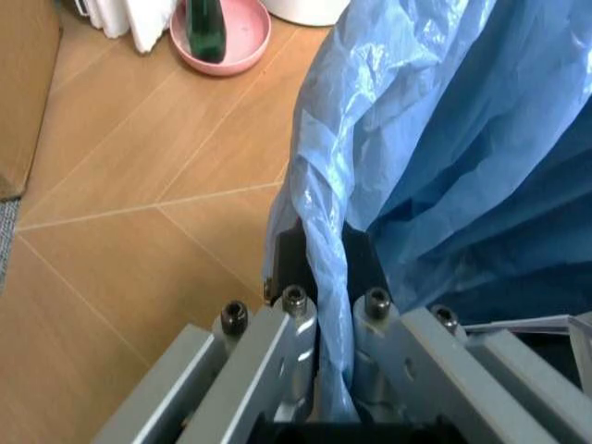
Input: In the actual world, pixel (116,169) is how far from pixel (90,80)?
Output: Approx. 17.8 centimetres.
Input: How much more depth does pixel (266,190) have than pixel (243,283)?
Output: Approx. 6.8 centimetres.
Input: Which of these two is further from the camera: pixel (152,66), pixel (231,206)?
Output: Pixel (152,66).
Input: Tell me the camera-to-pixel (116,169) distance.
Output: Approx. 49.3 centimetres.
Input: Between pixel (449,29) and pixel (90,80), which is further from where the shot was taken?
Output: Pixel (90,80).
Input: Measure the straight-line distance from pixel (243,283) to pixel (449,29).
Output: Approx. 38.5 centimetres.
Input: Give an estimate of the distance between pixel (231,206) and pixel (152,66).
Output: Approx. 29.8 centimetres.
